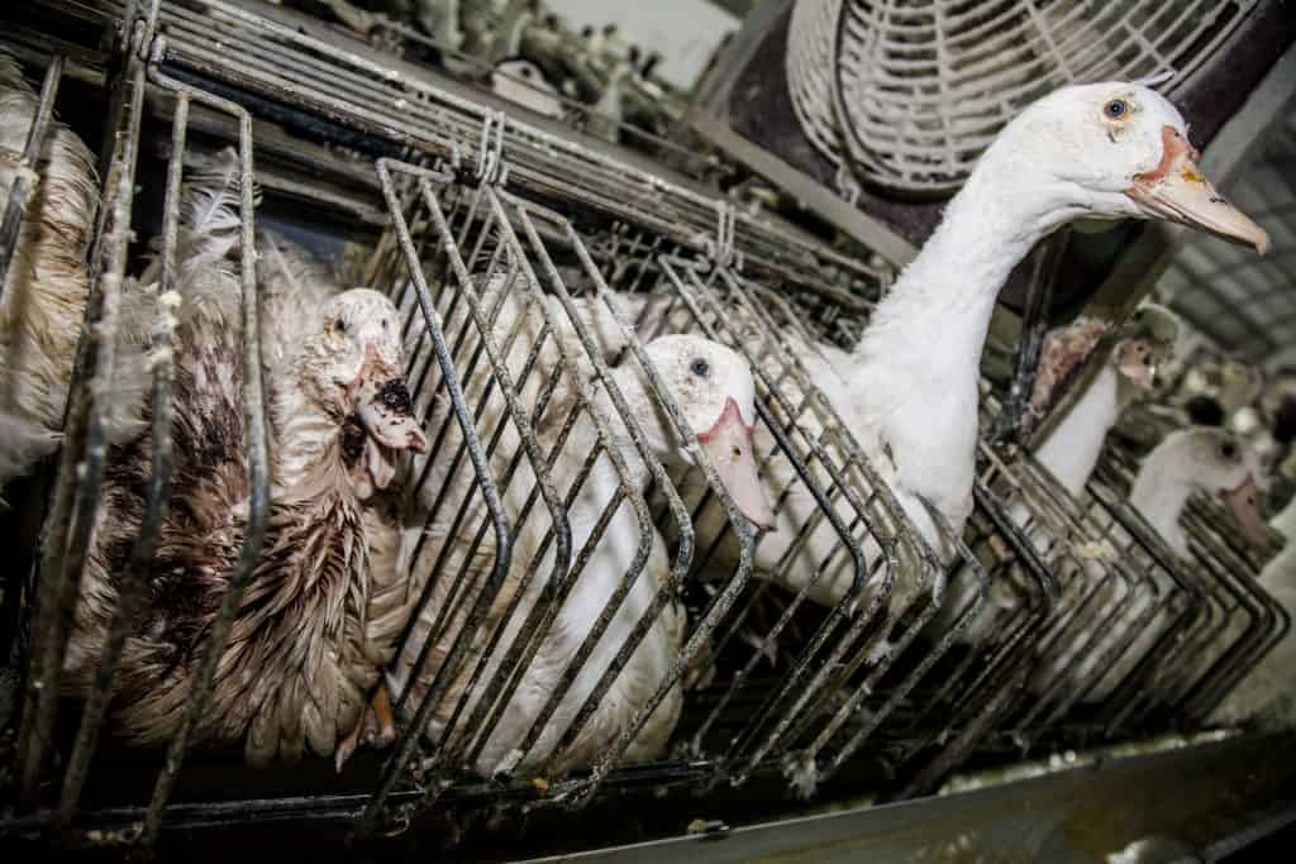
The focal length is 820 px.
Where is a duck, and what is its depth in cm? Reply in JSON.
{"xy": [957, 310], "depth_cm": 43.4}
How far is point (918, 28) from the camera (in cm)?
51.2
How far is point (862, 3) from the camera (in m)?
0.545
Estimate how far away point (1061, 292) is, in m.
0.503
